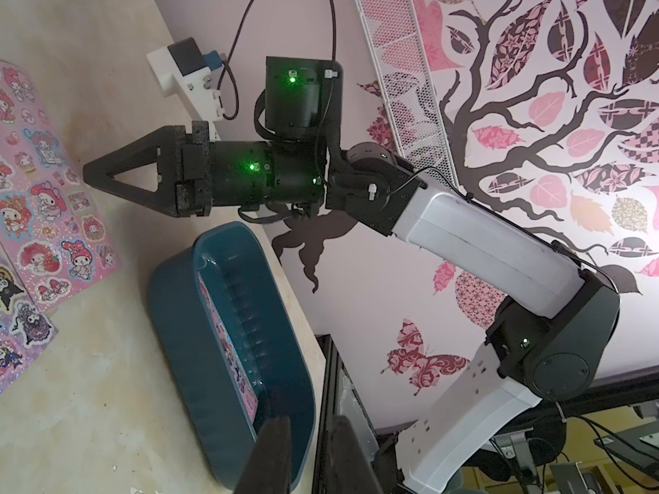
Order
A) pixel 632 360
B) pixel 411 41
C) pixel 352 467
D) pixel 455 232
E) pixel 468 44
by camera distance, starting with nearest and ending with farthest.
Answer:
pixel 352 467, pixel 455 232, pixel 411 41, pixel 468 44, pixel 632 360

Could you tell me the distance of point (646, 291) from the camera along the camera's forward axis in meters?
0.777

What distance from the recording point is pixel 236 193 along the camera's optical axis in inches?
12.88

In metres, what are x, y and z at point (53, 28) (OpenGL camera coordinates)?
(-0.258, 0.191, -0.328)

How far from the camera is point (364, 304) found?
0.828m

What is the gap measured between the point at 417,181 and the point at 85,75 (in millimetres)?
336

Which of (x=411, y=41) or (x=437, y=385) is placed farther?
(x=437, y=385)

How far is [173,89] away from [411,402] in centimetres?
81.9

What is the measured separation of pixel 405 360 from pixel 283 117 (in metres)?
0.676

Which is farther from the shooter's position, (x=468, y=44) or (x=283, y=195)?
(x=468, y=44)

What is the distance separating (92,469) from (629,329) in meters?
0.930

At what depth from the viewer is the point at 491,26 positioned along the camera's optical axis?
61.0cm

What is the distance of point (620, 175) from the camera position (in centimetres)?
69.2

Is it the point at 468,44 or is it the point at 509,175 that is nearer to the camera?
the point at 468,44

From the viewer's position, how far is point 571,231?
2.417 feet

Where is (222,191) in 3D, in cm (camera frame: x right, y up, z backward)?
(-9.3, 4.5, -32.3)

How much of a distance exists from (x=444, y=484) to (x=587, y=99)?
0.590 meters

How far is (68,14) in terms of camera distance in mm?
354

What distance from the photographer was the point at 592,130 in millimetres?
665

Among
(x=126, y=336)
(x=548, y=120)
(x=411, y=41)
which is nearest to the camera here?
(x=126, y=336)

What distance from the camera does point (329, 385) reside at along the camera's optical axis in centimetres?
74.9

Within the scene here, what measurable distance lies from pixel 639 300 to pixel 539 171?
32.7cm

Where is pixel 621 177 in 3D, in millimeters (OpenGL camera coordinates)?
(500, 114, -694)
